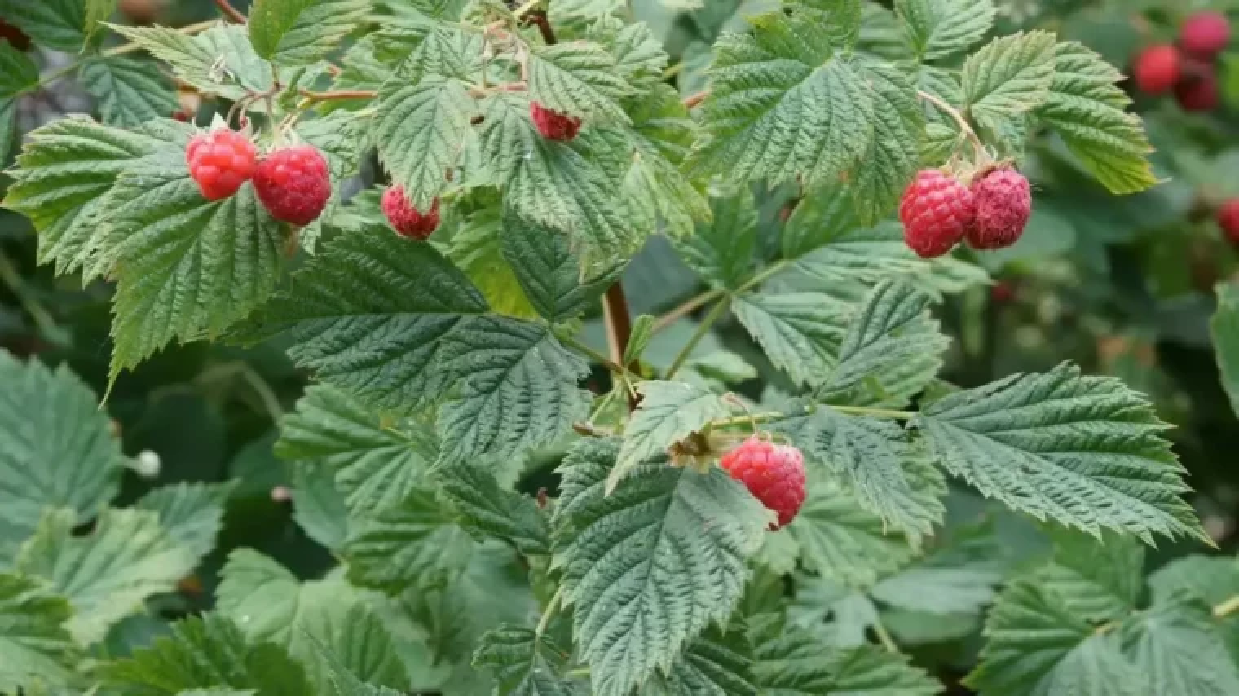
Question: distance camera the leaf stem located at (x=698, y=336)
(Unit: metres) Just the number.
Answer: 0.530

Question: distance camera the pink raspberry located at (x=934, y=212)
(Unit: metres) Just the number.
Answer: 0.467

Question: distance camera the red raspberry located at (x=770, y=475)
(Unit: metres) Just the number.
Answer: 0.448

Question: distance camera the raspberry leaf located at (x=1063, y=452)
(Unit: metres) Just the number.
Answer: 0.467

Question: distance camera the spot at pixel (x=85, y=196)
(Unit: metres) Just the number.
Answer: 0.449

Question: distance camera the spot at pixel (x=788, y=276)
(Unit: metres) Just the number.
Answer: 0.573

